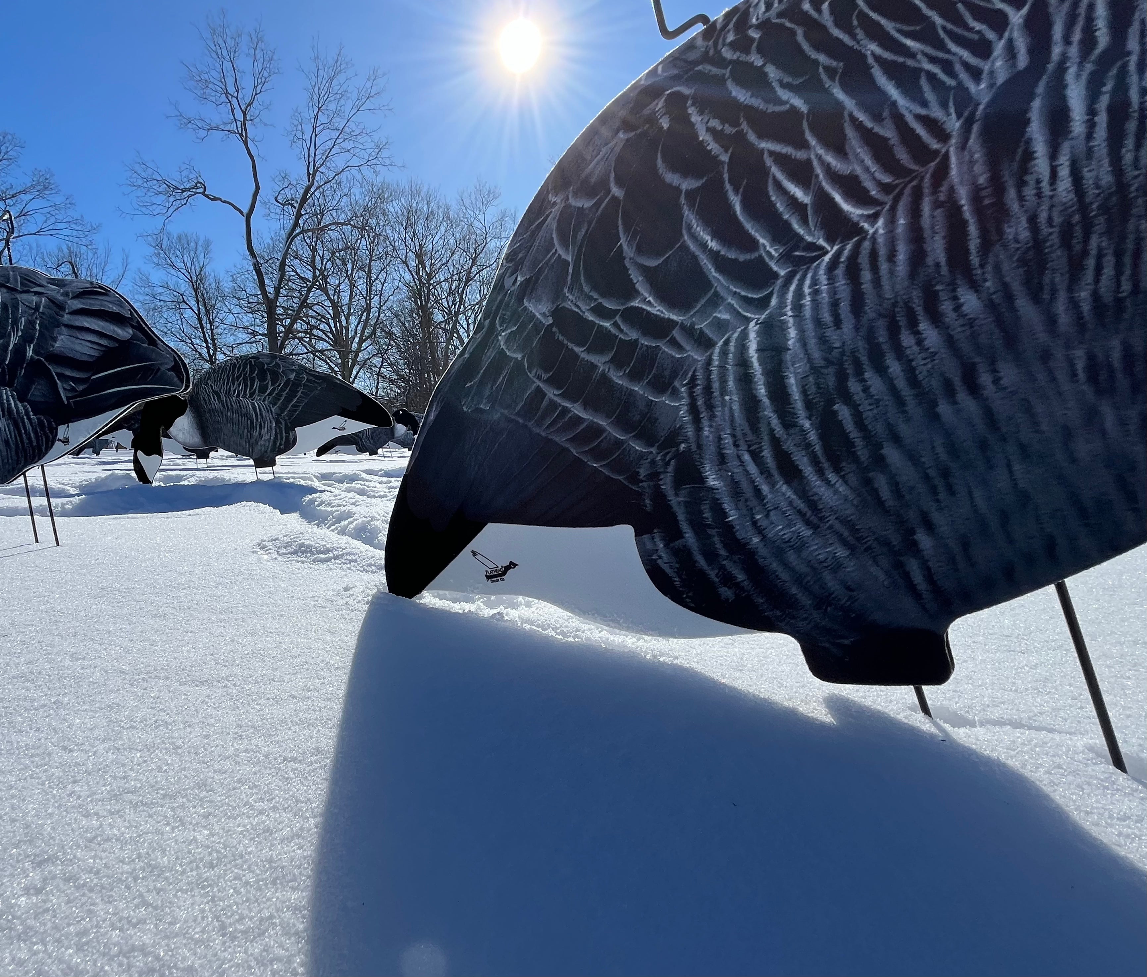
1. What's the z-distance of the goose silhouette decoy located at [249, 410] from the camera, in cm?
Approximately 179.8 cm.
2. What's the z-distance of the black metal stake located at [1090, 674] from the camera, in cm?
Estimated at 50.7 cm.
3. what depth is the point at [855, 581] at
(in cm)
It's 49.3 cm away.
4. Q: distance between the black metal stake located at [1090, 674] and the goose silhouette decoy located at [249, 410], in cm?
Roughly 180.6 cm.
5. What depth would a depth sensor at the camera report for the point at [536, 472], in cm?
56.2 cm or so.
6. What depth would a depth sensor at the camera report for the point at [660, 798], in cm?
It's about 47.4 cm away.
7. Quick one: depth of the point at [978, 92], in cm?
Somewhere near 46.3 cm.
